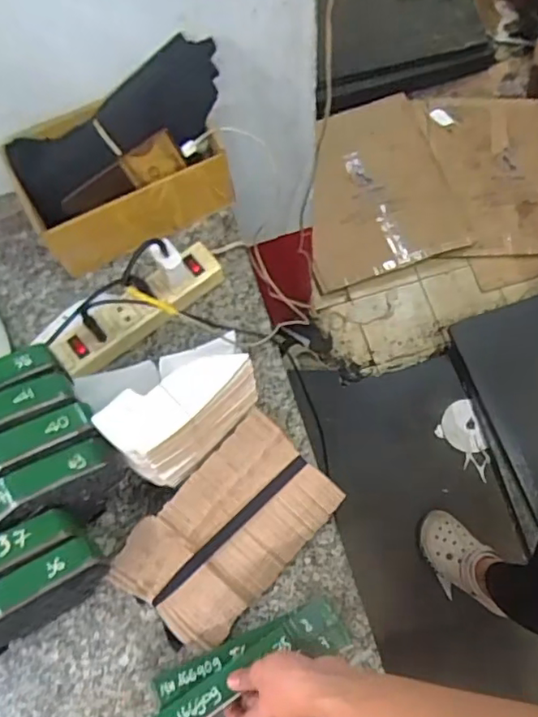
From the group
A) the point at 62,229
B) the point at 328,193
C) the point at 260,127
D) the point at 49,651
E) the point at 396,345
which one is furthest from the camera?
the point at 328,193

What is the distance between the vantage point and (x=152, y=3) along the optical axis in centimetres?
74.8

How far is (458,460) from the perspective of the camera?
1.374 m

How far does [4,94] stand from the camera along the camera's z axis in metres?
0.789

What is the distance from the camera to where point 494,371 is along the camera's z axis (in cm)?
146.2

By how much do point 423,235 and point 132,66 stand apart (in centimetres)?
105.1

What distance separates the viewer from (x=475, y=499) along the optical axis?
1.332 meters

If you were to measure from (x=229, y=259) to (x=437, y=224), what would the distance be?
41.24 inches

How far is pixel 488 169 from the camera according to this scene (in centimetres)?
174.8

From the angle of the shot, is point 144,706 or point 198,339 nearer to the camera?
point 144,706

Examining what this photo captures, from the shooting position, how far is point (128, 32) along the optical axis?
30.39 inches

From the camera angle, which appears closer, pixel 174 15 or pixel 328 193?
pixel 174 15

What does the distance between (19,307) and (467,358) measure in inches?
42.78

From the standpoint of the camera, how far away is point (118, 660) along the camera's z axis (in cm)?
62.1

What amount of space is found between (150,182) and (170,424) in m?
0.370

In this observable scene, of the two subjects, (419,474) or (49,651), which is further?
(419,474)

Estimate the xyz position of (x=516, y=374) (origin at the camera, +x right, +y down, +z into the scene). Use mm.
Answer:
(650, 47, 1460)

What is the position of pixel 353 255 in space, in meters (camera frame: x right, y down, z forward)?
(0.244, -0.278, 1.661)

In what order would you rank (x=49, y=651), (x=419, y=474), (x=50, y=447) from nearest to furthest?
(x=50, y=447) → (x=49, y=651) → (x=419, y=474)

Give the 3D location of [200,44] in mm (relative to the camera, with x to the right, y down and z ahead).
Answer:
(-82, -384, 790)

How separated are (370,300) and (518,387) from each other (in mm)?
466

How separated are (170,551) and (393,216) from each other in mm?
1339

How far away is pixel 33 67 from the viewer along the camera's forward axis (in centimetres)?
77.6
